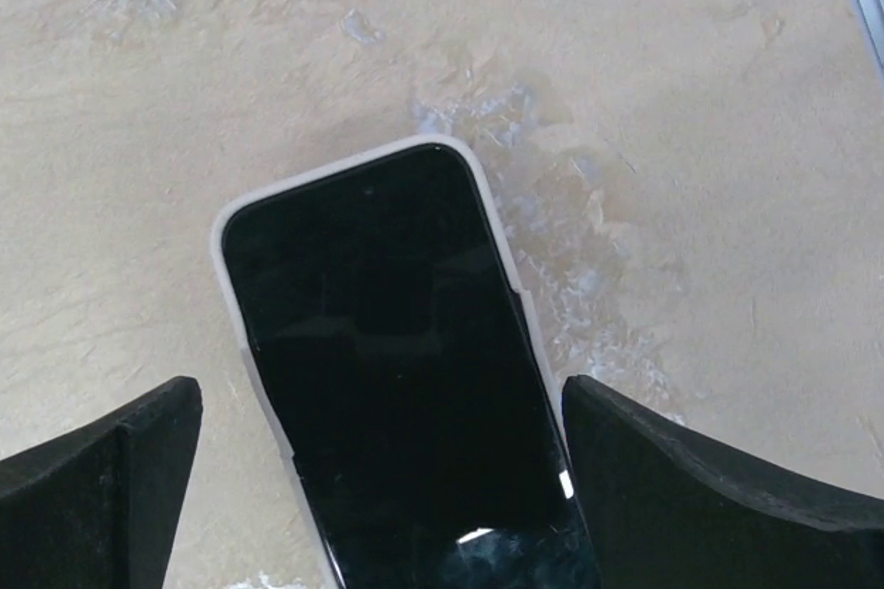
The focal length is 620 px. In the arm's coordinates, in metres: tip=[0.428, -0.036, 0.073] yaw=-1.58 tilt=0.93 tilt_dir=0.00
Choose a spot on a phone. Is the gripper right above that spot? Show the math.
Phone: at (378, 300)
Where the gripper would land: (381, 383)
Error right in the image ≈ 0.000 m
Error up in the image ≈ 0.023 m
Image right, in the arm's axes = (cos(yaw), sin(yaw)) = (cos(-1.58), sin(-1.58)) = (-0.009, -1.000)
Image up, in the arm's axes = (-sin(yaw), cos(yaw)) = (1.000, -0.009)
Move = error right * image right + error up * image up = 0.000 * (-0.009, -1.000) + 0.023 * (1.000, -0.009) = (0.023, 0.000) m
Goal = tip + move = (0.428, -0.036) + (0.023, 0.000) = (0.451, -0.036) m
Distance to move = sqrt(0.023^2 + 0.000^2) = 0.023 m
Lined up (within 0.02 m)? 0.023 >= 0.02, so no
